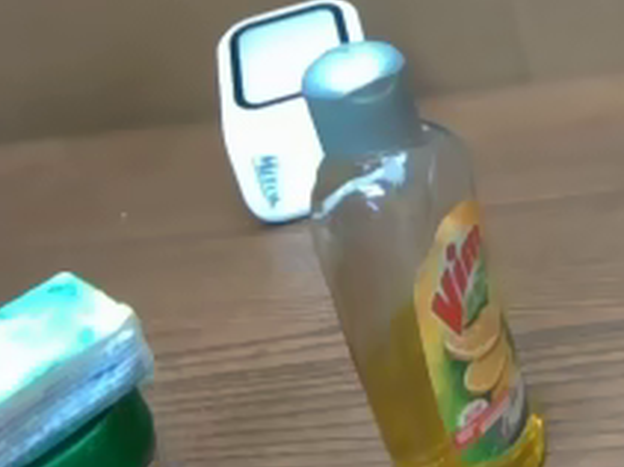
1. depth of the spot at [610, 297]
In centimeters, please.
41.1 centimeters
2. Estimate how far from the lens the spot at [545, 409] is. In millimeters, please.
367 millimeters
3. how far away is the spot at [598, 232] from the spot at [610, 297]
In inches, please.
2.1 inches
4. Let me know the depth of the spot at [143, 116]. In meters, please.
0.792 meters
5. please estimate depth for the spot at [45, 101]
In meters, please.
0.824 meters
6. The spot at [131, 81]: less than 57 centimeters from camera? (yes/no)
no
